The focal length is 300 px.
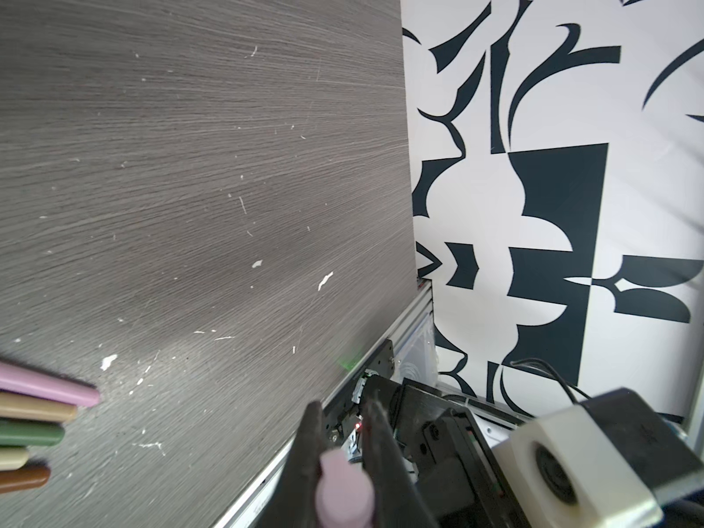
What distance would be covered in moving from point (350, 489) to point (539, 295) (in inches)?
24.59

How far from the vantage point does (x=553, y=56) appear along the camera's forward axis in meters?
0.448

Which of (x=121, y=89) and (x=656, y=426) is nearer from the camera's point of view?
(x=656, y=426)

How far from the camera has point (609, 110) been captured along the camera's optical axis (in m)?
0.436

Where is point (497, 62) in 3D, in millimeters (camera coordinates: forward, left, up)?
(487, -240, 313)

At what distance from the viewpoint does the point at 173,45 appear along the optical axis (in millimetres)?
211

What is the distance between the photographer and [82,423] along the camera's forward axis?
197 mm

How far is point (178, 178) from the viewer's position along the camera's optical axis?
0.743 feet

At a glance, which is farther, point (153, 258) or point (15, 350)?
point (153, 258)

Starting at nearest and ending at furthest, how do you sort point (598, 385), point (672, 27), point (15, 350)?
point (15, 350) → point (672, 27) → point (598, 385)

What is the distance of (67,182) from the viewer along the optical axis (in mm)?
175

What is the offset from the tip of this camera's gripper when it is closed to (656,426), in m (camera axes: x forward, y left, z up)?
(0.012, -0.109, -0.005)

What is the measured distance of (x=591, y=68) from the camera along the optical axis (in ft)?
1.412

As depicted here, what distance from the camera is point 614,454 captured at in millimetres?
106

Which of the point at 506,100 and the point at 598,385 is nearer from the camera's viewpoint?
the point at 506,100

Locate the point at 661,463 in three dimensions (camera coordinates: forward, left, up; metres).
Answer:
(0.101, -0.099, -0.060)

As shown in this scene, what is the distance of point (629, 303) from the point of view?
0.505m

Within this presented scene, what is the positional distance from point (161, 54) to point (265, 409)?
0.320 meters

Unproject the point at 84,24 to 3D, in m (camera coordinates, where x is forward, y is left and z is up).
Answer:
(0.171, 0.167, 0.139)

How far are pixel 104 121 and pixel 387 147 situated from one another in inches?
15.27

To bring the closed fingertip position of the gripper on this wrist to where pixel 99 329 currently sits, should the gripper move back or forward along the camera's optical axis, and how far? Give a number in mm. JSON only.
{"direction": "forward", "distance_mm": 102}

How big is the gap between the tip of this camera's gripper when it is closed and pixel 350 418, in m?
0.387

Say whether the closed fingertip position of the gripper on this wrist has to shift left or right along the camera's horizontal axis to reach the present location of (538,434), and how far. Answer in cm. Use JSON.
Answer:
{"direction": "right", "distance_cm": 8.2}

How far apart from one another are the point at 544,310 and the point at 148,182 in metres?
0.653

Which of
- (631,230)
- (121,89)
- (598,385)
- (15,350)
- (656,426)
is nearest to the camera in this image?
(656,426)

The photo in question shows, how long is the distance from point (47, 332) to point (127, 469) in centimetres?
11.6

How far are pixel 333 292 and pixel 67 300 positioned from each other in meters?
0.274
